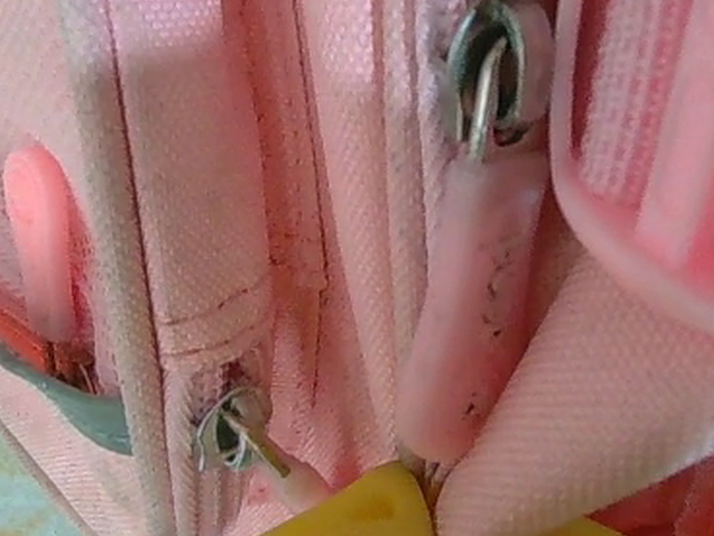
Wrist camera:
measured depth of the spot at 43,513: 77.2 cm.
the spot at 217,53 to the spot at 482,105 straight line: 3.6 cm.
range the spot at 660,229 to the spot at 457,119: 2.0 cm.
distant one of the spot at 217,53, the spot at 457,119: The spot at 217,53.
